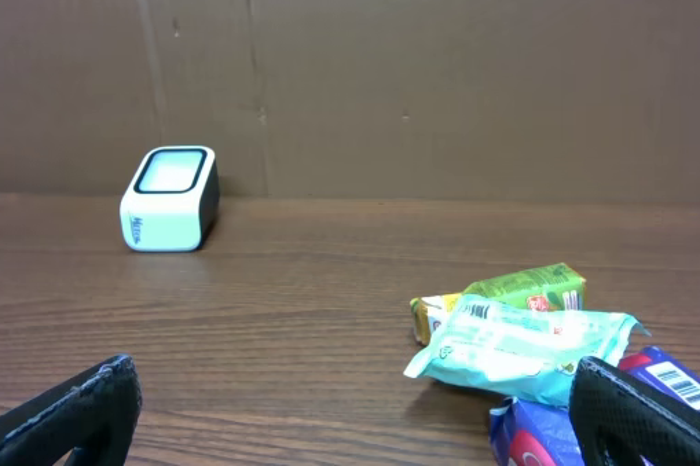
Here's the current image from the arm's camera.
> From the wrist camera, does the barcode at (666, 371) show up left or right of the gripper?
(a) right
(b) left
a
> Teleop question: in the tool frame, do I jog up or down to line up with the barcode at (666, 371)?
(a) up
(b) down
b
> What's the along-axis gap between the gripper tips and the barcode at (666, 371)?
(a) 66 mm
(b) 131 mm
b
